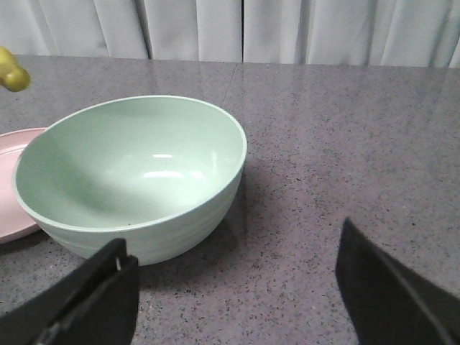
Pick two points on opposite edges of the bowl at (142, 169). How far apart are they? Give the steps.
Actual size ≈ 18.7 cm
Opposite edges: (17, 162), (236, 190)
Apparent size = sqrt((236 - 17)^2 + (190 - 162)^2) = 221 px
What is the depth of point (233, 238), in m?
0.352
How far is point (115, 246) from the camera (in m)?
0.104
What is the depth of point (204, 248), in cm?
34.3
